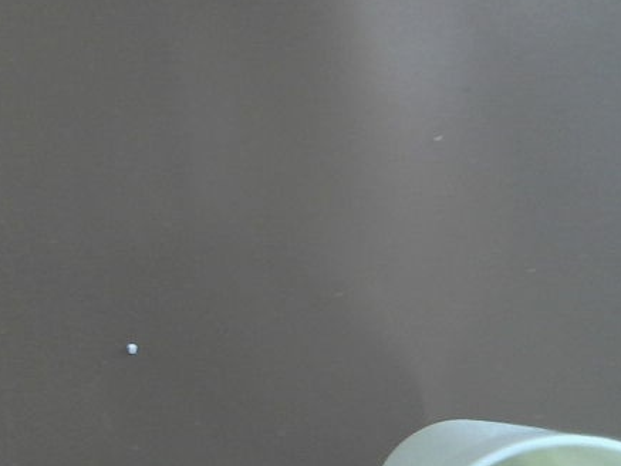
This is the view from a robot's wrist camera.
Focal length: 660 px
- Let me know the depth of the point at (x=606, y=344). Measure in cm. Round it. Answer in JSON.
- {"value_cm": 24}
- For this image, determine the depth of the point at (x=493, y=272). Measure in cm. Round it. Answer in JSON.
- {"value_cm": 24}
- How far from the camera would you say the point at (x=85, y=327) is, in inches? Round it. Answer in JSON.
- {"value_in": 9}
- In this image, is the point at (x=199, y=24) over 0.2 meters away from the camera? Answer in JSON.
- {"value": true}
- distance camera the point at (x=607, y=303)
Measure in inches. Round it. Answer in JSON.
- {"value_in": 10}
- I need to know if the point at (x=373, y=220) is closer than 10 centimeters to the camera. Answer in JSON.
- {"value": false}
